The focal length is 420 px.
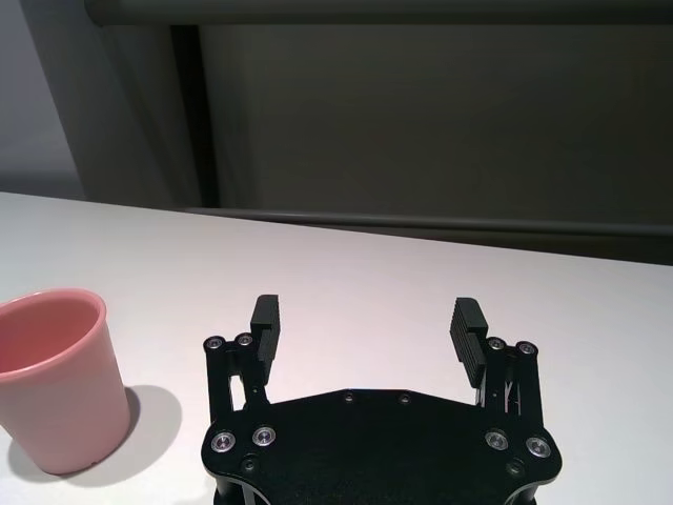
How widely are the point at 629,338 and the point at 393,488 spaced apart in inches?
12.22

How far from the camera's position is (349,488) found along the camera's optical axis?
0.091 metres

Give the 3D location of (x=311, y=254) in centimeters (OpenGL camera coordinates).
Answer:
(-2.8, 0.3, -43.2)

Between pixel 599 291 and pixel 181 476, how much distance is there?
364 millimetres

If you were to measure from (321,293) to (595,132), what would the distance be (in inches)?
29.95

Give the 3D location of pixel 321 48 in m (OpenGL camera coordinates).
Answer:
(-0.035, 0.407, -0.806)

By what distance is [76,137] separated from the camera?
1.950 feet

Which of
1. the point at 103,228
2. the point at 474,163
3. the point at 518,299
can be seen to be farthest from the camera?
the point at 474,163

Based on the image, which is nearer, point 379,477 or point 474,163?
point 379,477

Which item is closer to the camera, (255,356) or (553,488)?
(255,356)

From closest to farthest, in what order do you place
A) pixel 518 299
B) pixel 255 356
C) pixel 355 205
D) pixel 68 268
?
pixel 255 356 → pixel 518 299 → pixel 68 268 → pixel 355 205

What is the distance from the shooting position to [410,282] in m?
0.386

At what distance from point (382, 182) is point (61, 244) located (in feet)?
2.132

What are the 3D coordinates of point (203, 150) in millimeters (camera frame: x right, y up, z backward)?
(-316, 248, -966)

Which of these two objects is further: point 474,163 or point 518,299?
point 474,163

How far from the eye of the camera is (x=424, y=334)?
0.324 m

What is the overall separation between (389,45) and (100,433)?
0.790 m

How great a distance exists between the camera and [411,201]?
95.4 cm

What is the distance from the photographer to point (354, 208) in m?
0.979

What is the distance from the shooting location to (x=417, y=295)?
36.8 centimetres

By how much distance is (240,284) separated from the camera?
1.263 feet

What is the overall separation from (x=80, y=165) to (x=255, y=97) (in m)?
0.389

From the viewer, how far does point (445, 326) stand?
33.2cm
